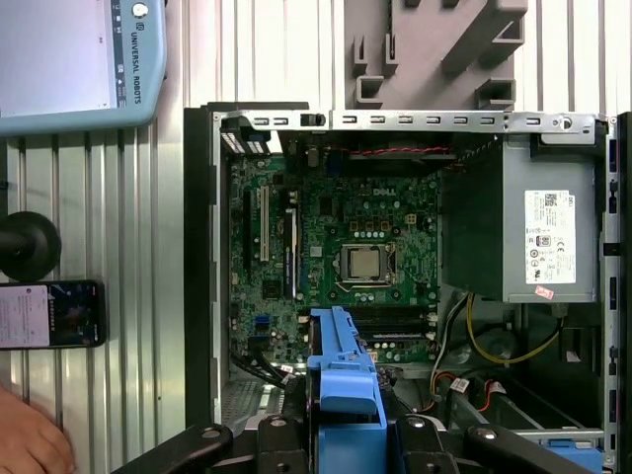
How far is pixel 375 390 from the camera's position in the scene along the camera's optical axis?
0.126m

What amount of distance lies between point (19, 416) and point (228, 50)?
0.492 m

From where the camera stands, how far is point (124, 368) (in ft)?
1.544

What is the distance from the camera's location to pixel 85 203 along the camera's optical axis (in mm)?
468

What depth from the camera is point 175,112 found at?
47.0 centimetres

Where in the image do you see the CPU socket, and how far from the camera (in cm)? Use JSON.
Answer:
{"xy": [365, 262], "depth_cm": 45.4}

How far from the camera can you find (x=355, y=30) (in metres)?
0.470

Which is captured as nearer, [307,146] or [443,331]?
[307,146]

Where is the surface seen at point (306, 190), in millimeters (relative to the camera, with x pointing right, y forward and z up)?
(-11, 458, 60)

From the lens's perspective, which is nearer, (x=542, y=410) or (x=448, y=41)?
(x=542, y=410)

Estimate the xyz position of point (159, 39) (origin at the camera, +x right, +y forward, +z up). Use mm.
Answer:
(-174, 429, 223)

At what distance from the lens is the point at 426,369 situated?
46.8 centimetres

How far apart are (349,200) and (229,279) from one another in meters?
0.167

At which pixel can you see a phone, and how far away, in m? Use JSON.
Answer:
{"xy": [49, 314], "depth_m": 0.455}

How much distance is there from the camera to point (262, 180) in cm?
45.6

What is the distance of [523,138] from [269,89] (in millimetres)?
292

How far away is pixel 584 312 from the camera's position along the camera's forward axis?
1.108 ft

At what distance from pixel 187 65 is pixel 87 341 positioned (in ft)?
1.147

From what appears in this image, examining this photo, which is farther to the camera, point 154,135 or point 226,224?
point 154,135
